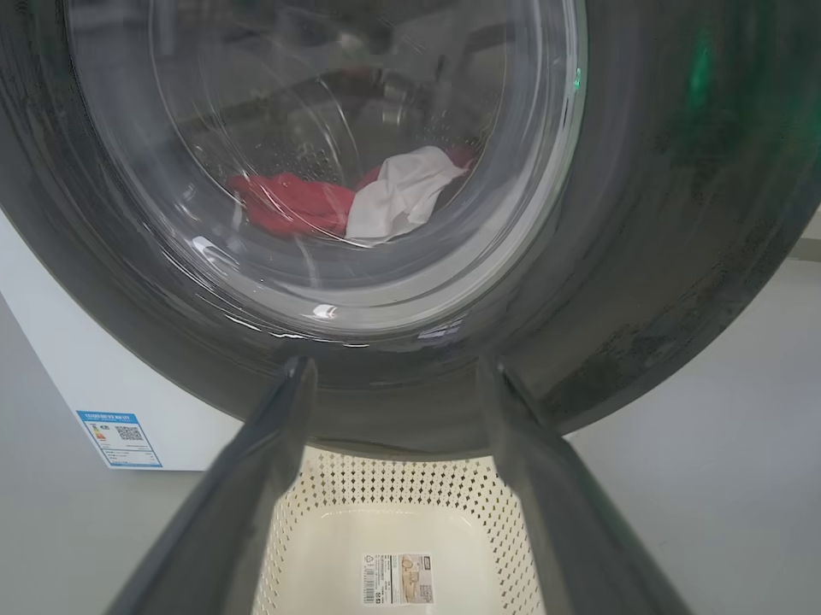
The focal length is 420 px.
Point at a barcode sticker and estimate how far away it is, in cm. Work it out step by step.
Position in the image: (398, 583)
Edge pixels: (362, 579), (432, 579)
Apparent size = 432 - 362 = 70 px
Physical size ≈ 8.0 cm
Distance = focal length · physical size / apparent size = 420 · 8.0 / 70 = 48.0 cm
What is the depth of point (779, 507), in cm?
57.3
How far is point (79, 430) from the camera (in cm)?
60.8
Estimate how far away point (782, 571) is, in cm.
50.2
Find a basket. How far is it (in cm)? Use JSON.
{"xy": [368, 509], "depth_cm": 53.0}
